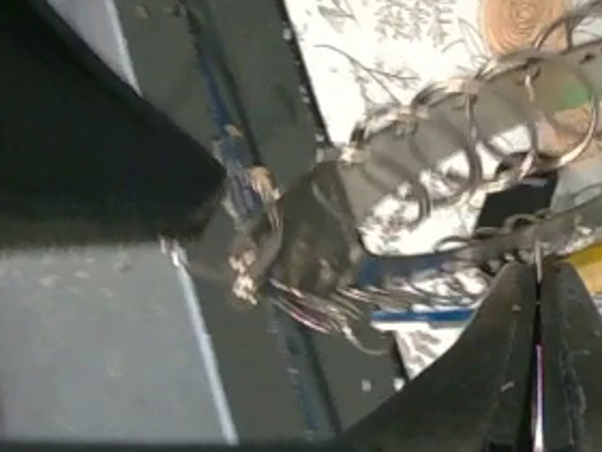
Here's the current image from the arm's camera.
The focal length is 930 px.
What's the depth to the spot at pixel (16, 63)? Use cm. 16.5
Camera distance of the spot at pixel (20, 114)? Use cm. 16.2
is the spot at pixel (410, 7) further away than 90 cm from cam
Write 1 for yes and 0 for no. 0
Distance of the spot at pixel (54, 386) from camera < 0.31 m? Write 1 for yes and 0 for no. 0
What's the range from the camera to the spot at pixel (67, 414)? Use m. 0.607
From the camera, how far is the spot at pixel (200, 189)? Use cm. 16.9
